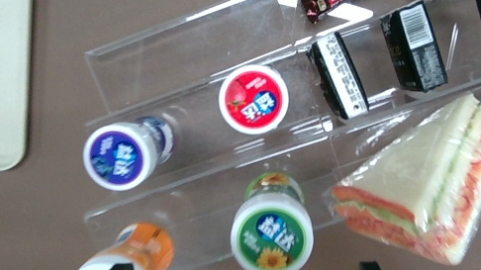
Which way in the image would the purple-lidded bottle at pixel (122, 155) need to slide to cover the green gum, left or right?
right
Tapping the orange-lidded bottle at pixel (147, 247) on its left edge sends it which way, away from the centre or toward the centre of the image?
toward the centre
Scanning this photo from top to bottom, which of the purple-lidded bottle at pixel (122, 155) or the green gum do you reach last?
the green gum
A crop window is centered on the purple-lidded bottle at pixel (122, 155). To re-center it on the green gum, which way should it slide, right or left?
right
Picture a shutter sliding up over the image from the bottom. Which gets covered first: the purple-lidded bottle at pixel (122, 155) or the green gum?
the green gum
